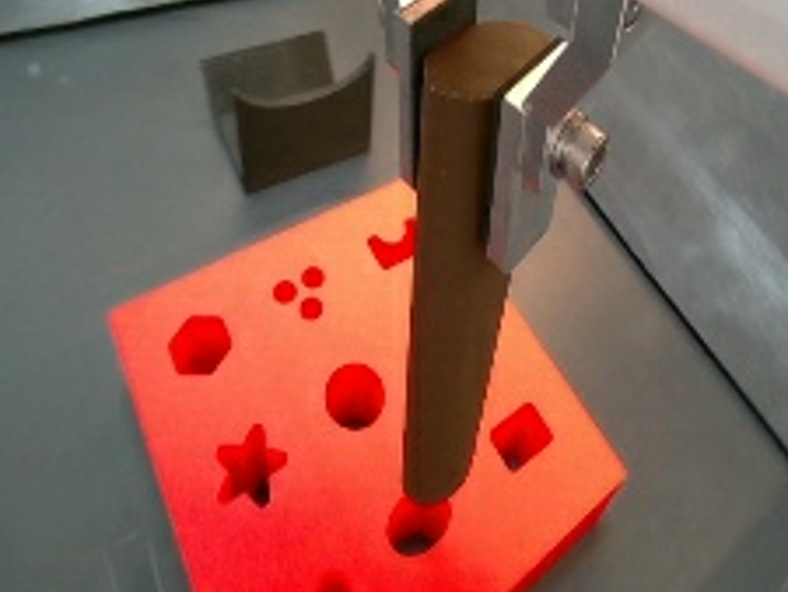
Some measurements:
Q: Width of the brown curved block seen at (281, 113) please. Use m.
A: roughly 0.145m
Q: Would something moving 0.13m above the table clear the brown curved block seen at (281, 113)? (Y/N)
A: Y
